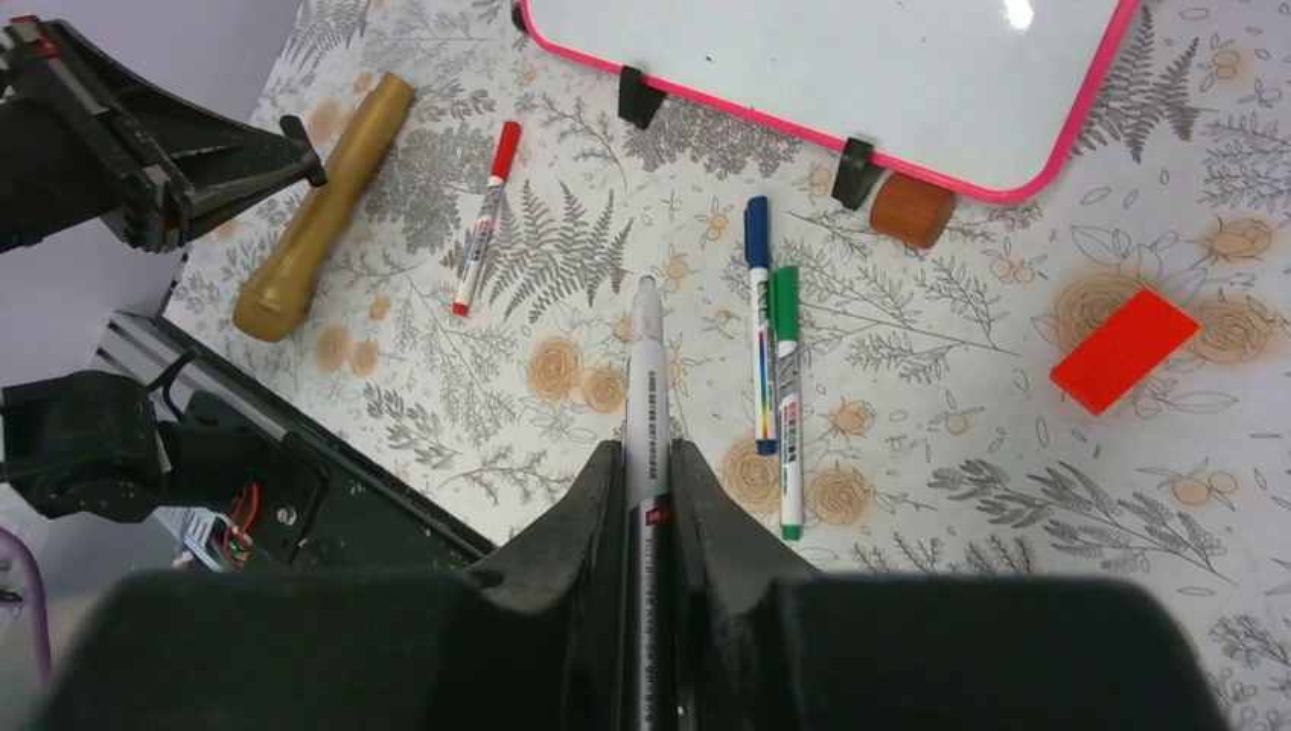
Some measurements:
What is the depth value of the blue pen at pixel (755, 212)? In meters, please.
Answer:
~0.361 m.
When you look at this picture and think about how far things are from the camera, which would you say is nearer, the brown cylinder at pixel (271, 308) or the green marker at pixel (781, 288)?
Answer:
The green marker.
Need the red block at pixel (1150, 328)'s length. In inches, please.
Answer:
~2.1 in.
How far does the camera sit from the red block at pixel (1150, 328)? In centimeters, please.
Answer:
~26.7 cm.
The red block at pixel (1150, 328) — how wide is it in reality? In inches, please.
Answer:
~1.0 in.
